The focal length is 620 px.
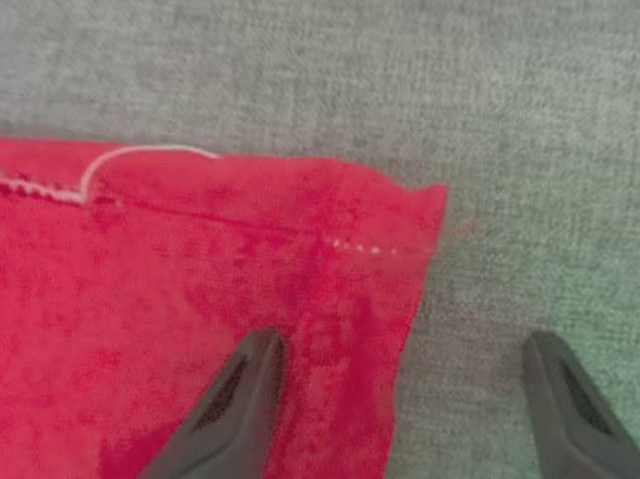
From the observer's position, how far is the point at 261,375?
0.297 ft

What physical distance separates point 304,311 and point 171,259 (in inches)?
0.92

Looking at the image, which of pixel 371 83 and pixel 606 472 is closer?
pixel 606 472

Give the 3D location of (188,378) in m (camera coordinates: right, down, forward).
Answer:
(-0.020, 0.022, 0.101)

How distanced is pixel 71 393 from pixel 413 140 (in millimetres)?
69

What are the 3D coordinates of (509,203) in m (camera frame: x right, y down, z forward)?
(0.032, -0.006, 0.103)

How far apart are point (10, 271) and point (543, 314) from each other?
87 mm

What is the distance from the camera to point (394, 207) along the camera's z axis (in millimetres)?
101

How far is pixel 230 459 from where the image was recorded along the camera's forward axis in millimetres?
79

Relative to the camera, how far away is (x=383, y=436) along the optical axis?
0.322ft

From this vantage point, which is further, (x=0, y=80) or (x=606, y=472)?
(x=0, y=80)

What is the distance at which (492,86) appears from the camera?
0.105m

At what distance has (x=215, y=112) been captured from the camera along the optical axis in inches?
4.35

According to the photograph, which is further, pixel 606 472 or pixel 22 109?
pixel 22 109

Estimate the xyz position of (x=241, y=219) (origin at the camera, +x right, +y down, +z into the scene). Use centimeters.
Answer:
(-1.2, -0.3, 10.1)

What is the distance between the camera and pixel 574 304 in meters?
0.100

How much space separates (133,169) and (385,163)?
4.1 centimetres

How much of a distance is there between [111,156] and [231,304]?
3.2 centimetres

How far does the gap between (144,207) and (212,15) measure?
1.45 inches

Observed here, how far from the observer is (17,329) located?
107 millimetres

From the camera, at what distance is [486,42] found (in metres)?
0.106
